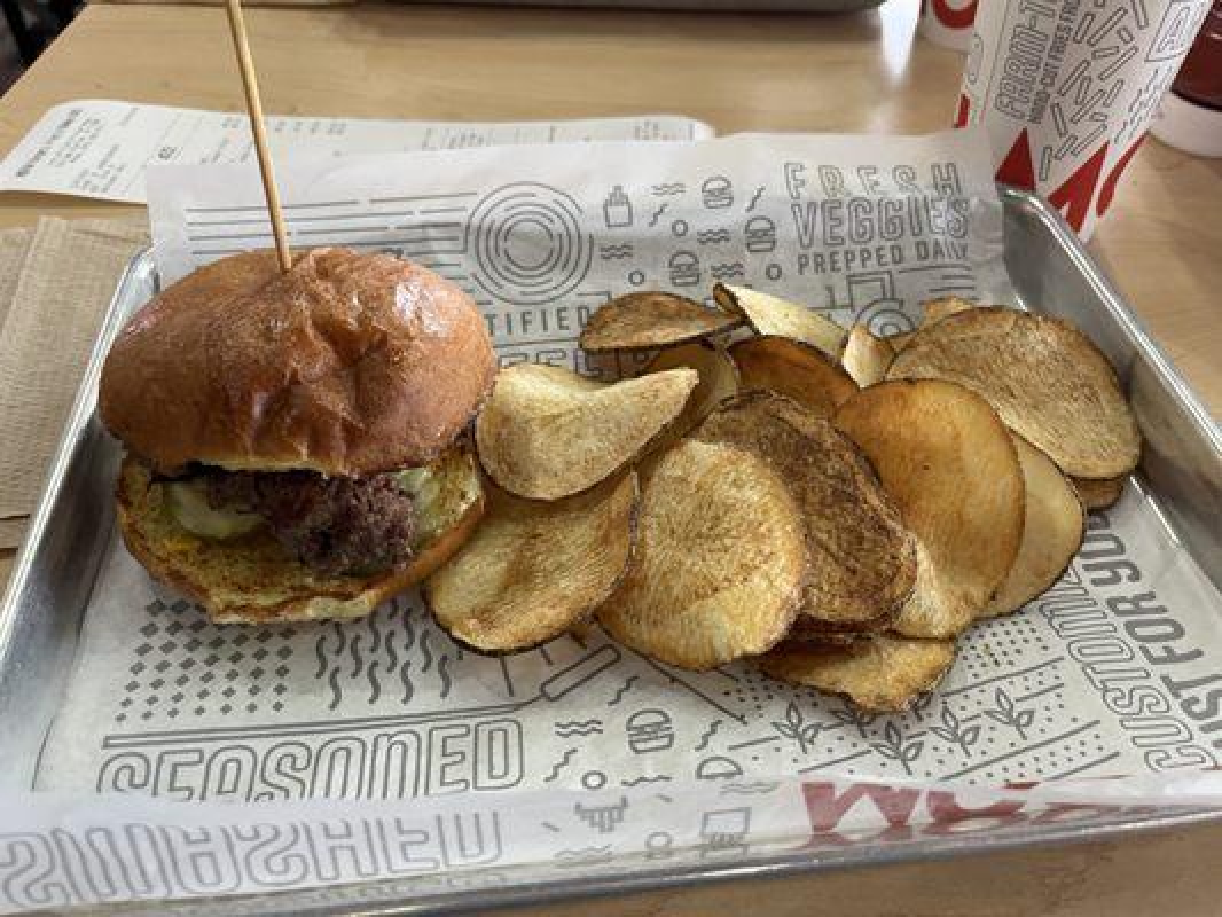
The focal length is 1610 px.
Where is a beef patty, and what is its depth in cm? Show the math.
Position in the image: (326, 516)
Edges: (209, 484), (411, 539)
Span in the image = sqrt((411 - 209)^2 + (539 - 484)^2) = 209 px
True span: about 5.8 cm
Distance from the camera = focal length * true span / span in the image = 1610 * 5.8 / 209 = 44.7 cm
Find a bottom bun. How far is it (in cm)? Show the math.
Position in the image: (269, 565)
Edges: (131, 551), (448, 555)
Span in the image = sqrt((448 - 131)^2 + (555 - 551)^2) = 317 px
True span: about 9.0 cm
Distance from the camera = focal length * true span / span in the image = 1610 * 9.0 / 317 = 45.7 cm
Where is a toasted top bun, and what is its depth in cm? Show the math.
Position in the image: (296, 367)
Edges: (104, 381), (489, 354)
Span in the image = sqrt((489 - 104)^2 + (381 - 354)^2) = 386 px
True span: about 10.7 cm
Distance from the camera = focal length * true span / span in the image = 1610 * 10.7 / 386 = 44.6 cm
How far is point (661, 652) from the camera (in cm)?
44.2
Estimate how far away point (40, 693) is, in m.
0.441
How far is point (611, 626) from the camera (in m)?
0.452
